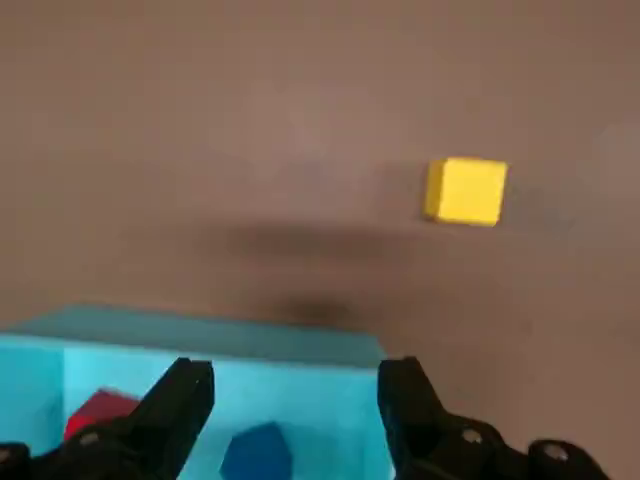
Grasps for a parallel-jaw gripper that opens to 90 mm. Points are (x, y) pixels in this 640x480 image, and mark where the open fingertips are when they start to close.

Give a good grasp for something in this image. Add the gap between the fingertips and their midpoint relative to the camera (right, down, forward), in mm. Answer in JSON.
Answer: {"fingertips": [[412, 195], [503, 188]], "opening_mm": 80, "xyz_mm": [118, -46, 337]}

